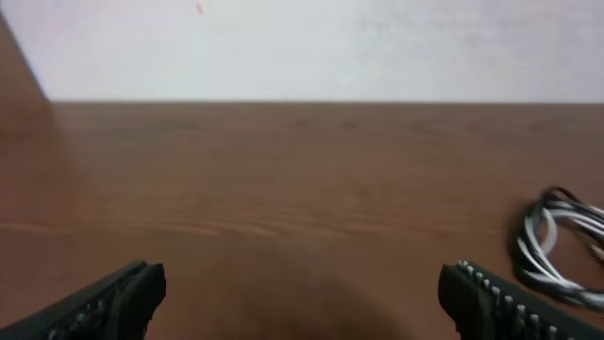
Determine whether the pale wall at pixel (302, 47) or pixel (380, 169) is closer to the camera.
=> pixel (380, 169)
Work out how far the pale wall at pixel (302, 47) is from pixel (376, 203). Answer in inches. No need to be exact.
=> 13
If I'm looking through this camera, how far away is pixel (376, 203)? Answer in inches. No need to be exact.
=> 14
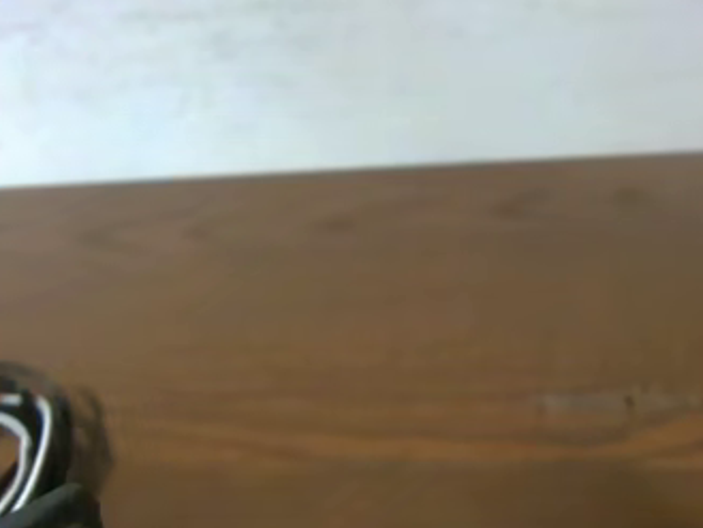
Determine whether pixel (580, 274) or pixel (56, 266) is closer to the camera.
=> pixel (580, 274)
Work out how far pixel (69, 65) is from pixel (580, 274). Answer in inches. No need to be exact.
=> 18
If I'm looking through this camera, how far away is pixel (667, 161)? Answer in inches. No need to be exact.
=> 22
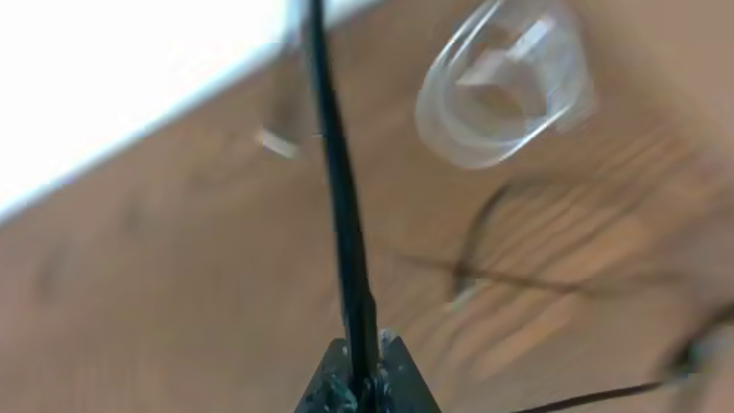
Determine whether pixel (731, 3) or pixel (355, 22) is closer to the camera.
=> pixel (731, 3)
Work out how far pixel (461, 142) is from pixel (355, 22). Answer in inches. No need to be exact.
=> 6
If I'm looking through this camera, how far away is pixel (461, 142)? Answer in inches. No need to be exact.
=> 16
